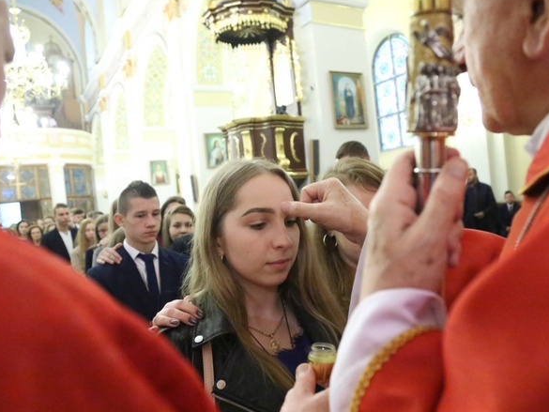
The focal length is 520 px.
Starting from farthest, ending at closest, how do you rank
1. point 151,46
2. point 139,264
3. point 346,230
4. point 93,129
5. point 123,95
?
1. point 93,129
2. point 123,95
3. point 151,46
4. point 139,264
5. point 346,230

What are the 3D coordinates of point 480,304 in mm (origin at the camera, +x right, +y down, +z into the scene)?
(256, 122, 638)

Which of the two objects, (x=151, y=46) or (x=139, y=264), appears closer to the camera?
(x=139, y=264)

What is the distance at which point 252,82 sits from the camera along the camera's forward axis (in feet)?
45.3

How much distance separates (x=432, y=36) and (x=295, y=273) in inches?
55.1

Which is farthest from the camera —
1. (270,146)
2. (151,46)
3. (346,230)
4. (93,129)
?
(93,129)

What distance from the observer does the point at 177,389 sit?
0.67 m

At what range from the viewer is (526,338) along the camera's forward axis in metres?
0.61

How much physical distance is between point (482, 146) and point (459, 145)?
22.2 inches

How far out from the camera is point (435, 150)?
2.53 feet

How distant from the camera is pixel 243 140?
23.2ft

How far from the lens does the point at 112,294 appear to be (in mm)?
3429

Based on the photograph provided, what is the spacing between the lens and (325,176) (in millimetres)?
2665

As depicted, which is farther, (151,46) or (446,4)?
(151,46)

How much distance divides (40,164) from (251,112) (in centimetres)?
1329

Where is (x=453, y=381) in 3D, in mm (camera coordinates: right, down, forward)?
(226, 221, 648)

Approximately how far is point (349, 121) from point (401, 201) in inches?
264

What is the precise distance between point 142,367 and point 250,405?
3.35 ft

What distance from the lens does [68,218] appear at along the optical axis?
7.16 metres

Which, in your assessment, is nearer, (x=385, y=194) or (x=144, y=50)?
(x=385, y=194)

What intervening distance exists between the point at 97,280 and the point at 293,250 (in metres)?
2.03

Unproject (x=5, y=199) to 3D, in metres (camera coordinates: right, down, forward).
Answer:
(-11.63, -0.28, 22.45)

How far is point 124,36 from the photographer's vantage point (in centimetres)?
1377
